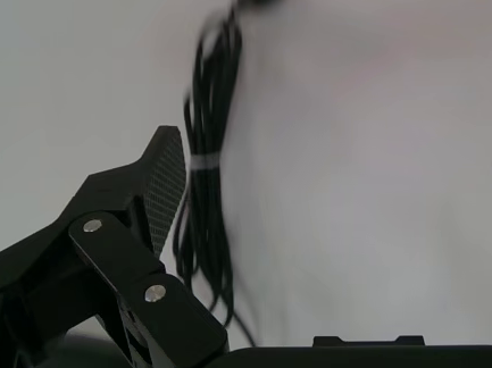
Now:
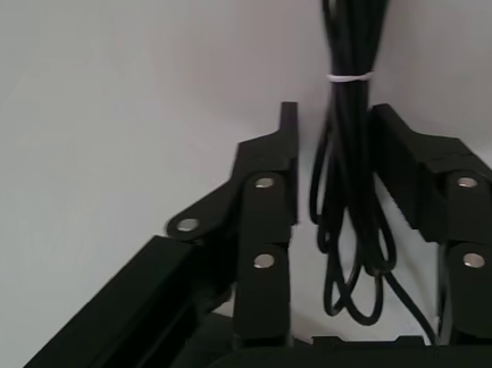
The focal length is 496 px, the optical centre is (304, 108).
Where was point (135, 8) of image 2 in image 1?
[48, 139]
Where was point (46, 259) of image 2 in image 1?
out of view
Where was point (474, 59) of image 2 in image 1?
[270, 181]
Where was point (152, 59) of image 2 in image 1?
[58, 175]
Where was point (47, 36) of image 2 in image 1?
out of view
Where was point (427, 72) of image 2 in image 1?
[241, 188]
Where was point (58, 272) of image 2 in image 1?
out of view
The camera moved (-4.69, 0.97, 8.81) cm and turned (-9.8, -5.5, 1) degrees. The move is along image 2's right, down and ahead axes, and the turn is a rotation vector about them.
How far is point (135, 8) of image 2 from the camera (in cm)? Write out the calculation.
In image 1: (48, 139)
Lens distortion: small
Without the rotation = (48, 139) rotated by (9.8, 5.5, -1) degrees = (105, 58)
Shift in y = 58 - 8 = 50 px
Pixels from centre = 58 - 108 = -50 px
Depth = (focal length * move down - pixels from centre * move ahead) / shift = (496 * 0.97 - (-50) * 8.81) / 50 = (481.12 - (-440.5)) / 50 = 921.62 / 50 = 18.4 cm
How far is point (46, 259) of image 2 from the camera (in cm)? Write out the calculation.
In image 1: out of view, so can't triangulate
Depth ~ 20.7 cm
